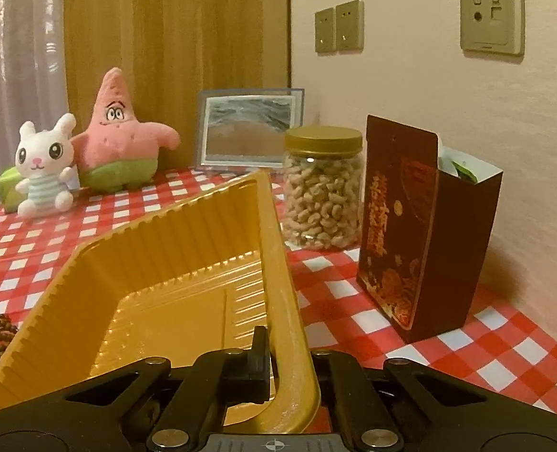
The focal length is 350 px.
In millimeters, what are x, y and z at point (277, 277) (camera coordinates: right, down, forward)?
(0, 20, 138)

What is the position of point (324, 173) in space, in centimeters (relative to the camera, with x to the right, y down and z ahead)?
(5.1, -5.9, 39.3)

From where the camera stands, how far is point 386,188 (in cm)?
27.4

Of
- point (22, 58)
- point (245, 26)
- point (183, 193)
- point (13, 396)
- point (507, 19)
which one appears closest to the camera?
point (13, 396)

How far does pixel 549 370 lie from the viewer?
0.216m

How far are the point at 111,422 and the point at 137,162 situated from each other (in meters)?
0.635

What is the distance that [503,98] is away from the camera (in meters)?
0.282

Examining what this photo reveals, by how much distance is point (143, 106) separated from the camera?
69.0 centimetres

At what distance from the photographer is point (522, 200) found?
0.931ft

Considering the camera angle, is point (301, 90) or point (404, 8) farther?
point (301, 90)

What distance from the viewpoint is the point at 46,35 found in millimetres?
1139

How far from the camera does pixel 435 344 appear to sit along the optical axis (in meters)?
0.266

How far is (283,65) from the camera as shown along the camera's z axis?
76.2cm

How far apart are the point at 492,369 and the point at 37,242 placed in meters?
0.598

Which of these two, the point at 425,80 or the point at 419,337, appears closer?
the point at 419,337

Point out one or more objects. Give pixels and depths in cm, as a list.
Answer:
- yellow plastic tray (160, 254): 30.1 cm
- white bunny toy (43, 168): 51.8 cm
- dark red gift bag (417, 225): 23.8 cm
- pink starfish toy (118, 135): 59.3 cm

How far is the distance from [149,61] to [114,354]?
0.636 m

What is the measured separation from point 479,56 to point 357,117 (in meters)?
0.271
